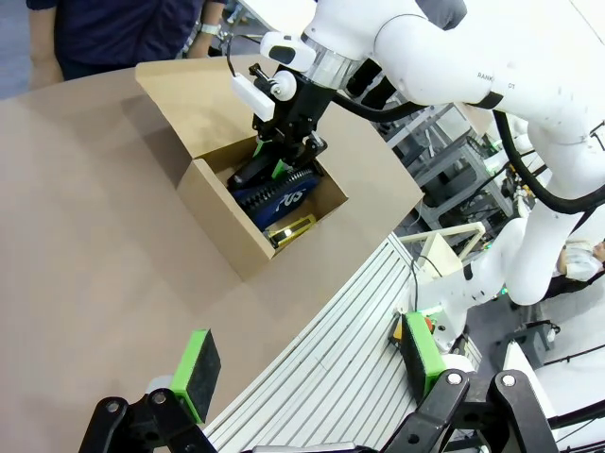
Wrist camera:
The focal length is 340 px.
What is the Euclidean distance between point (458, 57) and point (577, 395) in meters? 2.65
What distance separates point (492, 322) from the camera in meters? 2.56
what depth is point (9, 177) at
Measure in meters. 0.35
